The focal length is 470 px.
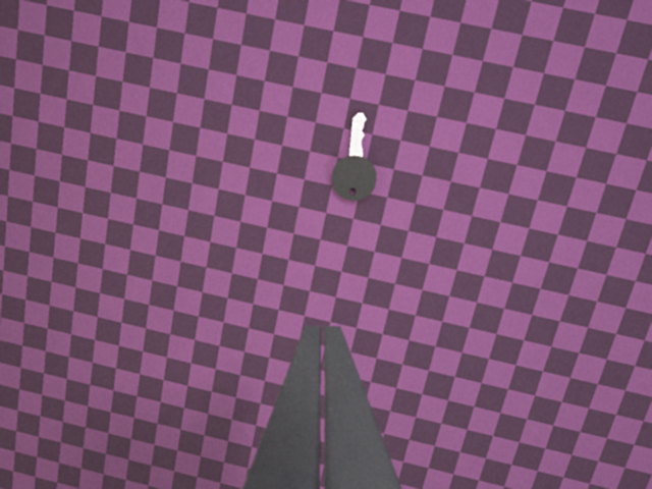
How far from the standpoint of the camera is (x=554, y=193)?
25.5 cm

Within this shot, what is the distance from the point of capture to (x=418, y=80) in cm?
25.1

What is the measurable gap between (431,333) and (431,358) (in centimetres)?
1.6

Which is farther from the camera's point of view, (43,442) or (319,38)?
(43,442)

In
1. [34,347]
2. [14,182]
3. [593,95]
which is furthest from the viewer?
[34,347]

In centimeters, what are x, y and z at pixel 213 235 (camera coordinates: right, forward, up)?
(-6.7, 27.9, 0.5)

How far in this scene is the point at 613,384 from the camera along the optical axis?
0.273m

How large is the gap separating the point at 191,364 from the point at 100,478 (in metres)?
0.112

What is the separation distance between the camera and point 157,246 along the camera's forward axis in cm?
28.3

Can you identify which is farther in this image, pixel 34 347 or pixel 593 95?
pixel 34 347

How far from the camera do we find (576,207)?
0.256 meters

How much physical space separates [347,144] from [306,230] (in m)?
0.055

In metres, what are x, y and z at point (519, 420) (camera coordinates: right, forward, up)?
(0.118, 0.283, -0.107)

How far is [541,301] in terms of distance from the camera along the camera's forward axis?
0.878 feet

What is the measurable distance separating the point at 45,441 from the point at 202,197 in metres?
0.207

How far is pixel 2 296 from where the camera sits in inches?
11.82

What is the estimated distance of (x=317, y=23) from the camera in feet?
0.819

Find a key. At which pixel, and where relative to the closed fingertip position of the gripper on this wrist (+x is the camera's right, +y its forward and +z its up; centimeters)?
(355, 167), offset (1.7, 12.9, 7.0)
